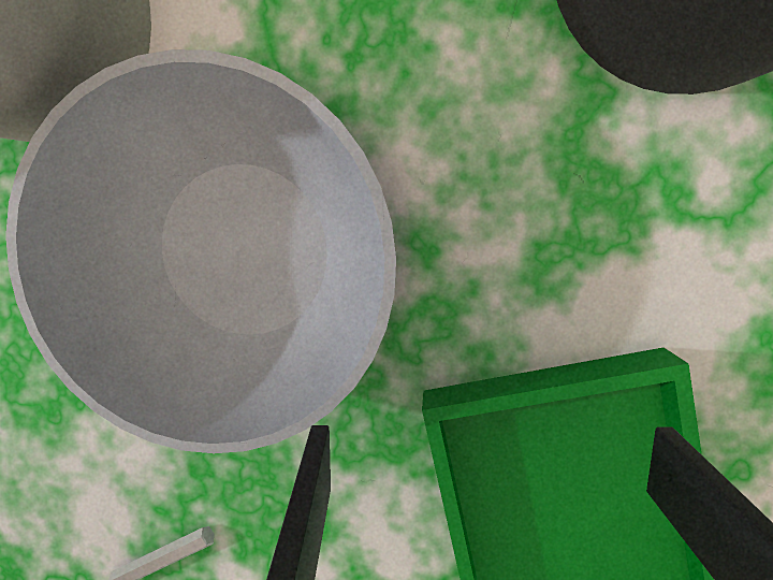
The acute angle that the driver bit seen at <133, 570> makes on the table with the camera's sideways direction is 29 degrees.
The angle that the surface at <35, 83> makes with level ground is 90 degrees.
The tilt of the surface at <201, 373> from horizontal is 51 degrees.
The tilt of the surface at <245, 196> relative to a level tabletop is 0 degrees.
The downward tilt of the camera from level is 79 degrees.
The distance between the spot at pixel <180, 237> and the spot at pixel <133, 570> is 12.9 cm.
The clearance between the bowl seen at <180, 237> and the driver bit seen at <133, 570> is 6.1 cm.
